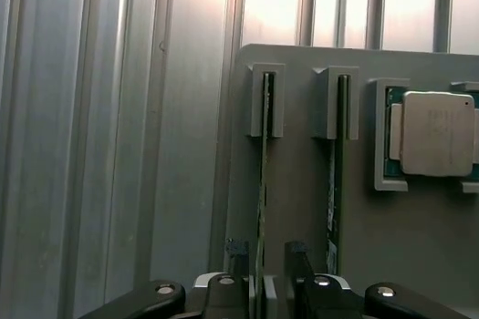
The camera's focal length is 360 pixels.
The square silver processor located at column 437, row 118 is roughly 4 cm across.
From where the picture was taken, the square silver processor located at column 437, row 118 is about 18 cm away.
